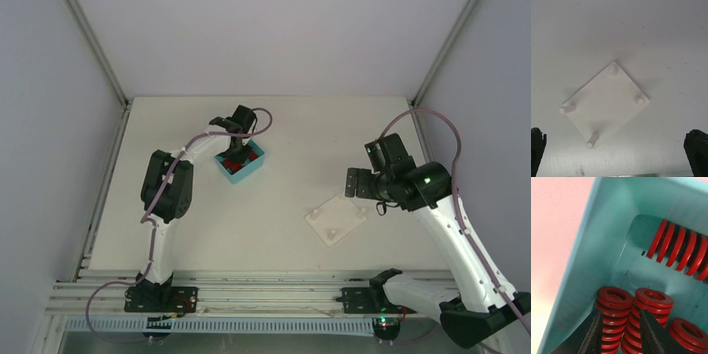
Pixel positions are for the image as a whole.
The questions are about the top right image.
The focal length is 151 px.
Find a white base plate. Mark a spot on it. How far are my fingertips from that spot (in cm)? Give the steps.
Where the fingertips would meet: pixel (613, 136), depth ≈ 9.6 cm
White base plate: pixel (606, 104), depth ≈ 32.9 cm
Ahead = object depth - fingertip depth = 32.9 - 9.6 = 23.3 cm
Right of the fingertips ≈ -1.4 cm
Down from the fingertips ≈ 0.8 cm
Total distance = √(ahead² + right² + down²) = √(23.3² + (-1.4)² + 0.8²) = 23.4 cm
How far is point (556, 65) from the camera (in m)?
0.353
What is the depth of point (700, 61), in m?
0.335
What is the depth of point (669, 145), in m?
0.323
